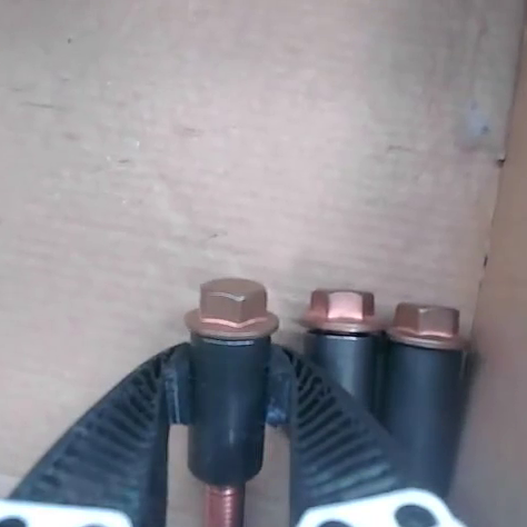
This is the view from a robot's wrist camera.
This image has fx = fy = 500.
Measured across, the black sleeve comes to 0.02 m.
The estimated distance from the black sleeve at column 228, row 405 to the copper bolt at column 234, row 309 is 0.02 m.
